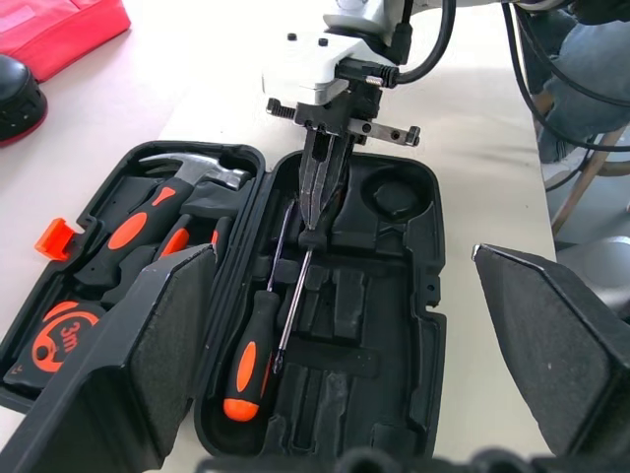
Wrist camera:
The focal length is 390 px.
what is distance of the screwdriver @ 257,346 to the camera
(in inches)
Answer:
Roughly 9.6 in.
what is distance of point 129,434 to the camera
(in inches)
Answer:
Roughly 2.5 in.
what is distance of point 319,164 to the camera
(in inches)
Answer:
Roughly 10.0 in.
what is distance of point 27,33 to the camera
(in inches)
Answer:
Roughly 18.0 in.
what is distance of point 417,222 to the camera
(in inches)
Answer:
Roughly 11.4 in.
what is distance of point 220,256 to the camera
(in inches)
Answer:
Roughly 11.1 in.
